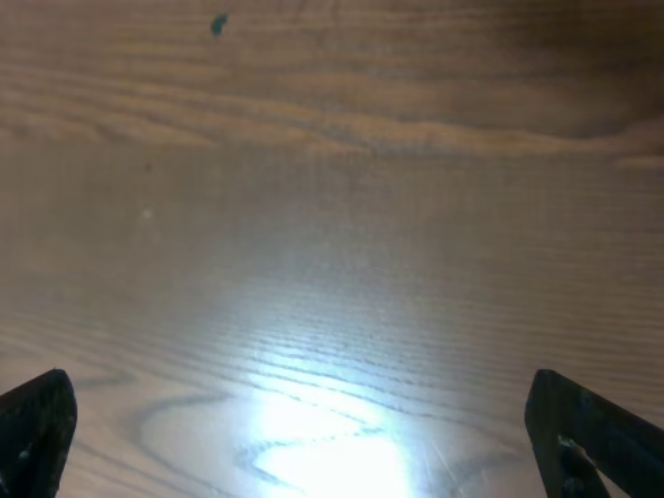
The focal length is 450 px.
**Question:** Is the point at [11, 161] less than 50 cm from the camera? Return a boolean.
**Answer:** true

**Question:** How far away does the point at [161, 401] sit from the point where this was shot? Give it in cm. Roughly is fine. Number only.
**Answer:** 33

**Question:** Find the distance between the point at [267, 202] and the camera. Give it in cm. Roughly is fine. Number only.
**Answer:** 31

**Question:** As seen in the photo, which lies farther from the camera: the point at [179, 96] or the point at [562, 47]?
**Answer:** point at [179, 96]

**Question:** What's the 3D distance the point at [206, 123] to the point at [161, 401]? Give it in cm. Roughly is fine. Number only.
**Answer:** 21

